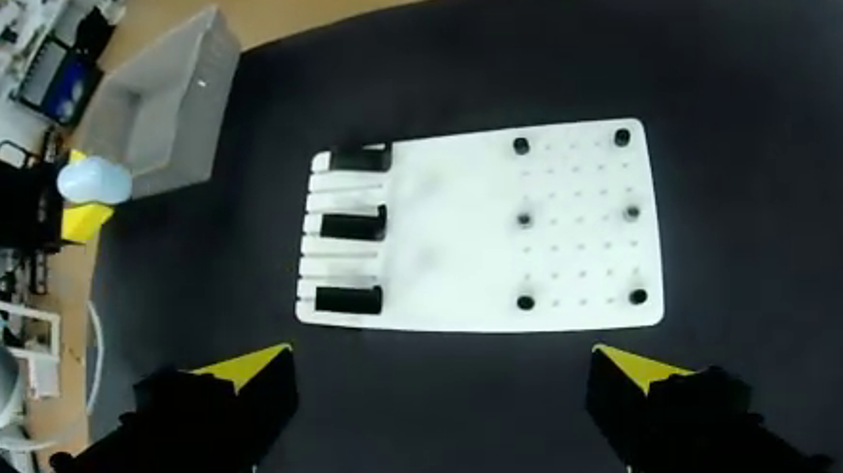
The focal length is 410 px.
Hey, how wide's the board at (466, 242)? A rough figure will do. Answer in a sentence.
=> Edge to edge, the board at (466, 242) spans 158 mm.
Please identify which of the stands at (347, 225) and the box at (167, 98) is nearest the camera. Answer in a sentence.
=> Between the box at (167, 98) and the stands at (347, 225), the nearer to the camera turns out to be the stands.
